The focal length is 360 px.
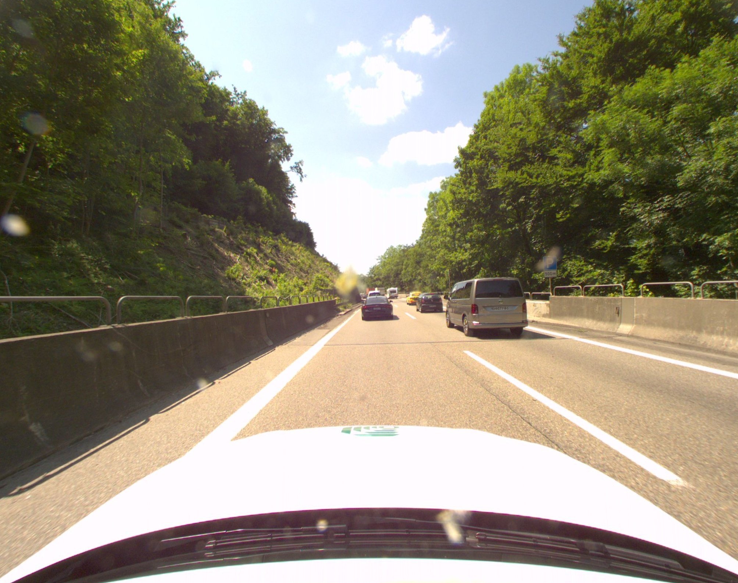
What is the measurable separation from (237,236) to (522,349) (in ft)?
141

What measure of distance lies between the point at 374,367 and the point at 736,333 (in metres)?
7.86

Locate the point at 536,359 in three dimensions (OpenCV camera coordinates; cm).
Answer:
(371, 148, 799)

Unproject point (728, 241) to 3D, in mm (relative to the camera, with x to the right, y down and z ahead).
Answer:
(11341, -1560, 11423)

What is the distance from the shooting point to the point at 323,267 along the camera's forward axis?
67.4 m

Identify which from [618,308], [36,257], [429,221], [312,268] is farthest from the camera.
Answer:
[312,268]

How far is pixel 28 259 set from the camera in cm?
1909

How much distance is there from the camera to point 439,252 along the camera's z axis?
167 ft

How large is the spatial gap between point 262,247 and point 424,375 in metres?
45.4

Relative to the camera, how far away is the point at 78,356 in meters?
4.09

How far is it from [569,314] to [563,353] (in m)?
6.60

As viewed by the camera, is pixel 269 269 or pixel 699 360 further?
pixel 269 269

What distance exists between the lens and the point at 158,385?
17.6 ft

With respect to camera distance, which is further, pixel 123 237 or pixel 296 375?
pixel 123 237

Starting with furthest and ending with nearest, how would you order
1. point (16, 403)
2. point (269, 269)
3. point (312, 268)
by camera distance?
1. point (312, 268)
2. point (269, 269)
3. point (16, 403)

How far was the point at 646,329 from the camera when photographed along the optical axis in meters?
10.2

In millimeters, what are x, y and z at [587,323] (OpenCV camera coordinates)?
(7817, 1120, 12918)

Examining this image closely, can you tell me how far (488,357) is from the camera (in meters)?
8.22

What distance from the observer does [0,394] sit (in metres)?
3.17

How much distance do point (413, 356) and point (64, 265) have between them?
21.5 metres

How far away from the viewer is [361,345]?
10.8 meters

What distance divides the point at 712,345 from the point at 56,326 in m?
22.5

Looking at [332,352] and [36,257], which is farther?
[36,257]
